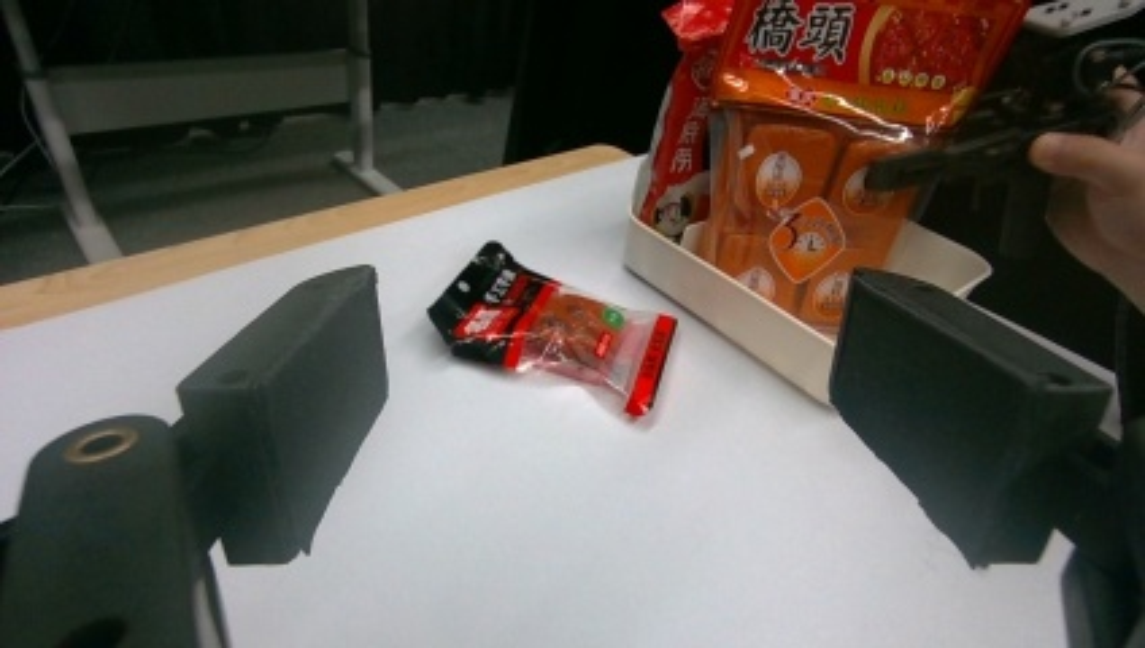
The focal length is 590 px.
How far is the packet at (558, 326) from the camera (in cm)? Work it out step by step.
Real size: about 15.0 cm
Edge pixels: (447, 289), (662, 361)
Apparent size = sqrt((662 - 447)^2 + (361 - 289)^2) = 227 px
Depth = focal length * real size / apparent size = 590 * 15.0 / 227 = 39.0 cm
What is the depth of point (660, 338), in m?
0.401
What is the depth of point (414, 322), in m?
0.388
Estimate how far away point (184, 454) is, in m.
0.067
